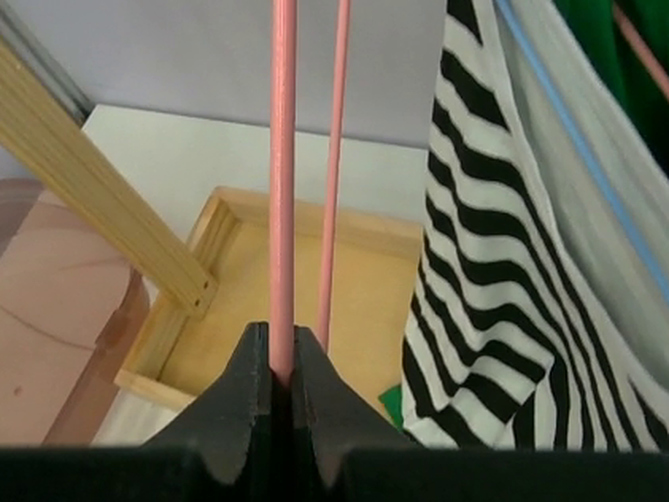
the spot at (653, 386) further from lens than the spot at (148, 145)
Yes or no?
No
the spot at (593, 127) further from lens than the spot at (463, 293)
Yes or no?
No
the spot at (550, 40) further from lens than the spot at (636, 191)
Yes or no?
Yes
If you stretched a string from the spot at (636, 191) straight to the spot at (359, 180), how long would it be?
50.4 centimetres
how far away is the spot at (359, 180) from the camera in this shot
70.4 centimetres
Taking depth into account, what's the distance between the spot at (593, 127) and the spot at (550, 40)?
4.0 centimetres
